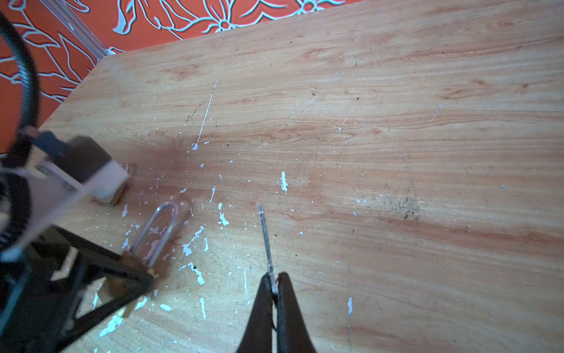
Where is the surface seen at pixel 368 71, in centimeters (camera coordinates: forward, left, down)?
(31.5, -14.9, -14.8)

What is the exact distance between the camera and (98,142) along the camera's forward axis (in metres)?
0.429

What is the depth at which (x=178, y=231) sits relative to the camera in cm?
26.4

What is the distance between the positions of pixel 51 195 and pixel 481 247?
356 mm

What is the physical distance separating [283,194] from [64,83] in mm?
838

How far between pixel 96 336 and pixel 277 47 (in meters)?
0.510

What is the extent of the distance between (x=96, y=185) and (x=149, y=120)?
11.37 inches

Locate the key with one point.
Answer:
[265, 235]

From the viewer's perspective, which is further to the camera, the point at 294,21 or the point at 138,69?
the point at 138,69

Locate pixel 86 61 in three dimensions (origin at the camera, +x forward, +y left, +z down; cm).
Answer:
(68.6, 65.4, -35.3)

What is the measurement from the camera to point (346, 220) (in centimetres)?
21.4

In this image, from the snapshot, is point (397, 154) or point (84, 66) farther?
point (84, 66)

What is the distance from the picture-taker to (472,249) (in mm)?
174

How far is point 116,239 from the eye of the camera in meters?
0.287

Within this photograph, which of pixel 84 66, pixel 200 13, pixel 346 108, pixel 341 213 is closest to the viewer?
pixel 341 213

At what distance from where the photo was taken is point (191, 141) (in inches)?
13.71

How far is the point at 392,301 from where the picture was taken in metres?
0.171

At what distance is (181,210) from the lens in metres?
0.281
